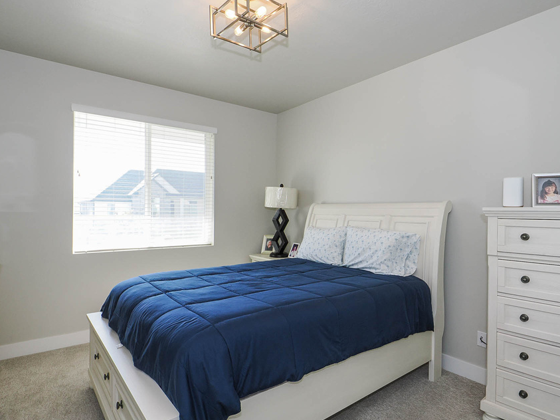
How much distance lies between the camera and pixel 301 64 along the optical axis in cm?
302

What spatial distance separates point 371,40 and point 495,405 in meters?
2.62

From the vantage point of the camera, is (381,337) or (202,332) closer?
(202,332)

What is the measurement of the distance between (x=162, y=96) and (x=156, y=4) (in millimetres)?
1610

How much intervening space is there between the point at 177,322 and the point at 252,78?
2.60 m

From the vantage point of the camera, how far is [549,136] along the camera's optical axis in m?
2.08

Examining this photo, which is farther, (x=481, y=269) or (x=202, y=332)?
(x=481, y=269)

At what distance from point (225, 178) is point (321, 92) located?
1.56 meters

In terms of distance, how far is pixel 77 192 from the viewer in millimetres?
3312

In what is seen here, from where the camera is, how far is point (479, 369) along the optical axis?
7.84 ft

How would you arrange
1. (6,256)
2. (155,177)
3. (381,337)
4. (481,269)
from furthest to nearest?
(155,177) → (6,256) → (481,269) → (381,337)

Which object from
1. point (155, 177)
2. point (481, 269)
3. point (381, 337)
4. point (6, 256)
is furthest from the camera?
point (155, 177)

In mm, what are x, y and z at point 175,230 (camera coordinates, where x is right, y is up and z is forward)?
(-1192, -242, 3898)

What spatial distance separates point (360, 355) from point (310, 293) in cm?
48

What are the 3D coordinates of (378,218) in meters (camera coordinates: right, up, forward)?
(0.91, -0.08, 3.01)

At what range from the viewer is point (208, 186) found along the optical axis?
4.13 meters

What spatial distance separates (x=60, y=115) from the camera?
10.5 feet

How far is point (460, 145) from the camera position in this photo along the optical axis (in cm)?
256

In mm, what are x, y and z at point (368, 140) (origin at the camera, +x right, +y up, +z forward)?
(906, 707, 3327)

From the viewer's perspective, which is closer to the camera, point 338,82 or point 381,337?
point 381,337

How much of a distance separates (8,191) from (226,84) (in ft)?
7.21

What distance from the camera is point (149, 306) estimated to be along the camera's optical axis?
5.95 ft

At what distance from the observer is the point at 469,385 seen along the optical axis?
2.36 m
